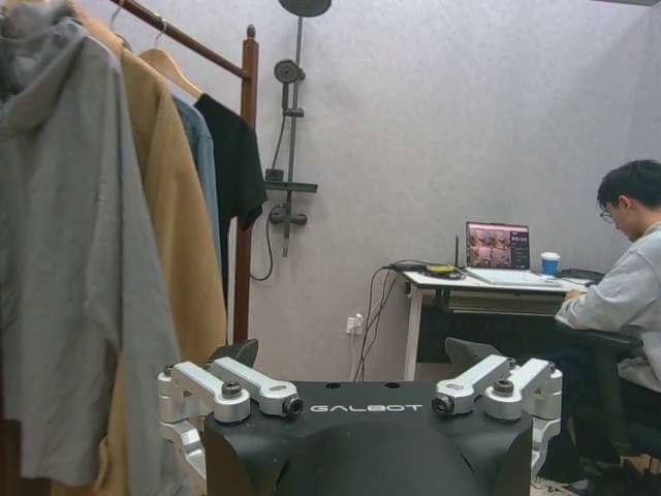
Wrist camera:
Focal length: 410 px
The image puts the coat at pixel (175, 258) at a depth of 0.535 meters.
From the lens, the spot at (339, 181) is about 2.099 meters away.
Along the viewing axis, the T-shirt at pixel (233, 171) lies beyond the spot at (144, 79) by 0.360 meters.
The camera is separated from the post at pixel (243, 279) by 1.297 meters.
The T-shirt at pixel (233, 171) lies at a distance from the spot at (610, 117) of about 2.195 meters.
The distance between the camera and the spot at (326, 360) comes out to 2.215 meters.
Looking through the camera, the spot at (610, 117) is about 2.156 meters away.
